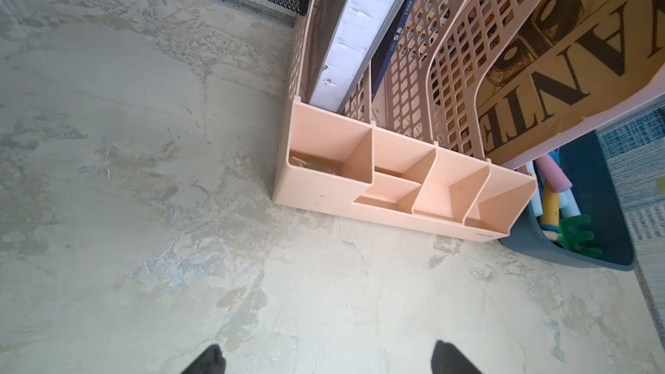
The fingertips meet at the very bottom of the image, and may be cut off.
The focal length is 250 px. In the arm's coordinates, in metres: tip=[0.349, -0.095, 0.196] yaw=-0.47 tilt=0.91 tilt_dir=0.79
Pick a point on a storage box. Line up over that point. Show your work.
Storage box: pixel (528, 240)
Going straight down, the gripper lands at: (268, 337)
Error right in the picture: about 0.341 m
Error up in the picture: about 0.113 m
Picture right, in the arm's axes = (cos(yaw), sin(yaw)) = (cos(-0.47), sin(-0.47)) = (0.892, -0.453)
Picture up, in the arm's axes = (-sin(yaw), cos(yaw)) = (0.453, 0.892)
Move = error right * picture right + error up * picture up = 0.341 * (0.892, -0.453) + 0.113 * (0.453, 0.892) = (0.355, -0.054) m
Goal = tip + move = (0.349, -0.095) + (0.355, -0.054) = (0.704, -0.149) m
Length of the move = sqrt(0.355^2 + (-0.054)^2) = 0.359 m
Lined up before moving (within 0.02 m)? 0.359 >= 0.02, so no
